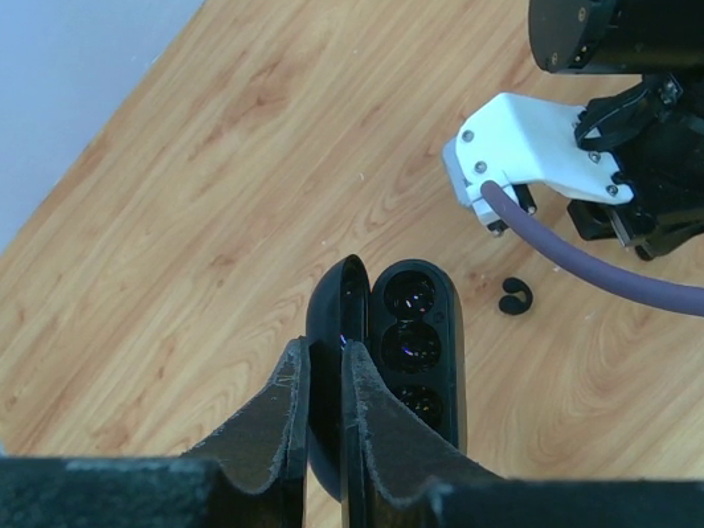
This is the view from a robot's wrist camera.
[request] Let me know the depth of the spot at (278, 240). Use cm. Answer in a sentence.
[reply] The spot at (278, 240) is at a depth of 50.0 cm.
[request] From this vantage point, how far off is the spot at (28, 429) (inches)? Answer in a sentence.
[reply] The spot at (28, 429) appears at a camera distance of 21.3 in.
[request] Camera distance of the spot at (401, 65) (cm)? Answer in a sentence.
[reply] The spot at (401, 65) sits 50.6 cm from the camera.
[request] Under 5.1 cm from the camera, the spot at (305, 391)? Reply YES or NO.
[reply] NO
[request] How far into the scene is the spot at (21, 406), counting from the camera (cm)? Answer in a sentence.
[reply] In this image, the depth of the spot at (21, 406) is roughly 55.2 cm.
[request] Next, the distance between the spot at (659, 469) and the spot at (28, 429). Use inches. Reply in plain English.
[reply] Straight-line distance, the spot at (659, 469) to the spot at (28, 429): 21.3 in.
